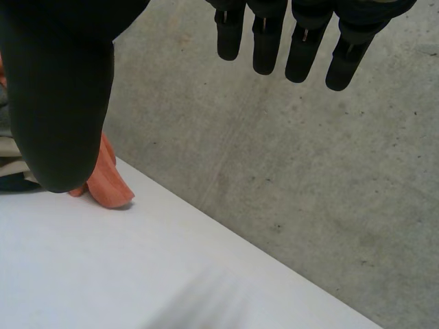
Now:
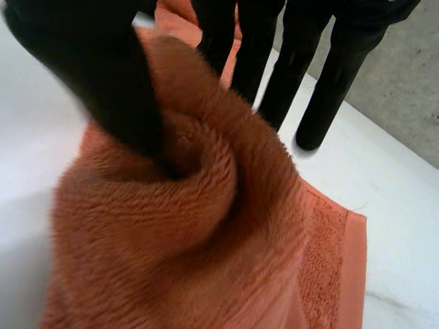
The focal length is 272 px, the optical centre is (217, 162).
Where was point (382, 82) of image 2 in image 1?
[235, 201]
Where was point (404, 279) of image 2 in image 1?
out of view
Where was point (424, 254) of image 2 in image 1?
out of view
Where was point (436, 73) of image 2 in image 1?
[268, 193]
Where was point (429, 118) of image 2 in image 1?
[273, 227]
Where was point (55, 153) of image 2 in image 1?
out of view
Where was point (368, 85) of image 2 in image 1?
[226, 204]
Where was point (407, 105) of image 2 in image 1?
[256, 218]
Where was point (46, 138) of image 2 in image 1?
out of view
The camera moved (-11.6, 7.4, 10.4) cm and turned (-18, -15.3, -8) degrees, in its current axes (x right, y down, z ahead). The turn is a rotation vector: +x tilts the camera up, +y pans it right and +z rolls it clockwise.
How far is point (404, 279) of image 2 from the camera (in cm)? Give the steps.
Match in image 1: out of view, so can't triangulate
Depth by eye ≈ 25.8 cm
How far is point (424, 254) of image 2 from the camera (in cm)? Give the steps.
Match in image 1: out of view, so can't triangulate
Depth by eye ≈ 29.1 cm
